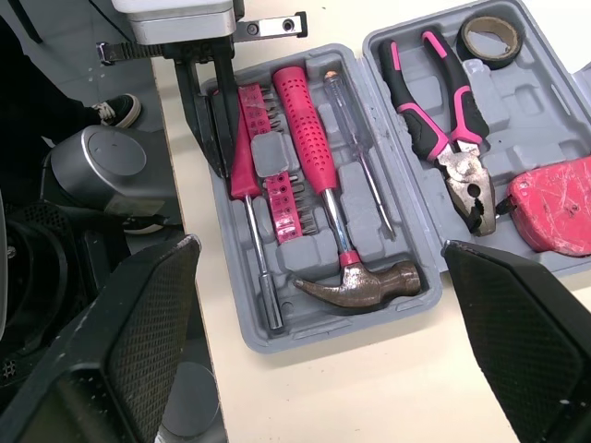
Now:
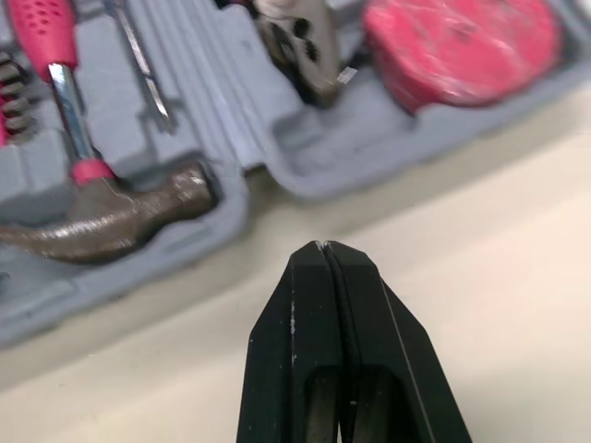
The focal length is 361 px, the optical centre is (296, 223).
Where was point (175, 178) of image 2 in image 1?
[402, 271]
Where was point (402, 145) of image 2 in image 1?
hidden
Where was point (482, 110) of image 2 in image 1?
[577, 258]
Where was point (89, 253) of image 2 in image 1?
[353, 304]
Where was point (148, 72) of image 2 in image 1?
[380, 202]
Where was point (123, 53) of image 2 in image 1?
[368, 189]
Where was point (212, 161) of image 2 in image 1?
[422, 265]
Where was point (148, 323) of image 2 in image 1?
[368, 343]
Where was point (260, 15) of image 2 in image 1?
[450, 177]
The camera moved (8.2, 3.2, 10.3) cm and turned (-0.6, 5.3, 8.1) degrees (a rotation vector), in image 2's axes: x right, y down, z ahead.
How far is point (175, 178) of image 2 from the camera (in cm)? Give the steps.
Match in image 1: (402, 271)
Lens distortion: small
With the camera's turn undone = (402, 271) rotated by (0.6, -5.3, -8.1) degrees = (372, 253)
Parallax in x = 372 − 175 = 197 px
Pixels from centre = 372 − 296 = 76 px
Depth = (focal length × move right − pixels from centre × move ahead) / parallax = (361 × 8.2 − 76 × 10.3) / 197 = (2960.2 − 782.8) / 197 = 2177.4 / 197 = 11.1 cm
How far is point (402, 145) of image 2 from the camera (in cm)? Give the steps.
Match in image 1: hidden, so can't triangulate
Depth by eye ≈ 10.8 cm
